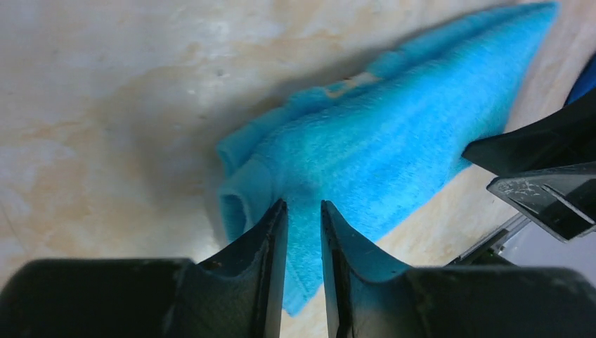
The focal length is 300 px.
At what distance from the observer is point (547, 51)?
299 millimetres

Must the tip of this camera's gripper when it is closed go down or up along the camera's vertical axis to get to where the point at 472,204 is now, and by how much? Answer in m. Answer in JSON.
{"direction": "down", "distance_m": 0.025}

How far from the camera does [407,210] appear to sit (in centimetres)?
22.3

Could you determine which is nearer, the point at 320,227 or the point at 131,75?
the point at 131,75

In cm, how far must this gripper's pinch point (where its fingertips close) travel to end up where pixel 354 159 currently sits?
3.6

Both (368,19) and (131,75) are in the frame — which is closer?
(131,75)

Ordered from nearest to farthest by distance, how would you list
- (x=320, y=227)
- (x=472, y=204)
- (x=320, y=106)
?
(x=320, y=106)
(x=320, y=227)
(x=472, y=204)

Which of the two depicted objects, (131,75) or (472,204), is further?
(472,204)

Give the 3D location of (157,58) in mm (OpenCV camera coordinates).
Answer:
(-45, -34, 94)

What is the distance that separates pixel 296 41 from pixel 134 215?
0.297ft

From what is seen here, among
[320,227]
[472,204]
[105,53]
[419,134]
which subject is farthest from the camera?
[472,204]

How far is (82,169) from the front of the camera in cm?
9.4

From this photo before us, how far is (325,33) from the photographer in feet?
0.419

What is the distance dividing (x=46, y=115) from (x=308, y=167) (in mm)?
92

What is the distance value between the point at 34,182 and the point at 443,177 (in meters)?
0.245

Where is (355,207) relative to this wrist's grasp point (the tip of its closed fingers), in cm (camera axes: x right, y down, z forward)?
(3.1, 0.3, 2.9)

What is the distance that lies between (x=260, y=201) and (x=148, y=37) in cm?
6.9

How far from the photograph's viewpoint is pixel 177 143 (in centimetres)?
10.9

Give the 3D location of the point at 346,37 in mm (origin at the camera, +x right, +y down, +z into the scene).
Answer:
(19, -59, 135)

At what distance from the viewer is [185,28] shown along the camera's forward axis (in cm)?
9.5

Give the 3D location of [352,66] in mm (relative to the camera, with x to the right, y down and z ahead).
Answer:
(24, -49, 145)

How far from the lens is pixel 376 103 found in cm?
14.3

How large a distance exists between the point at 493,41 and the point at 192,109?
7.19 inches

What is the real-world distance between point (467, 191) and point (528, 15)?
19.0 cm

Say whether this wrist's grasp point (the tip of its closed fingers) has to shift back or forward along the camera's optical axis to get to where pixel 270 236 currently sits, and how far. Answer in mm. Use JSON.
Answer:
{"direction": "back", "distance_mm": 49}

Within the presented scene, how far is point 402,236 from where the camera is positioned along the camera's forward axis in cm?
28.1

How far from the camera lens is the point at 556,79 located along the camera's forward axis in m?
0.360
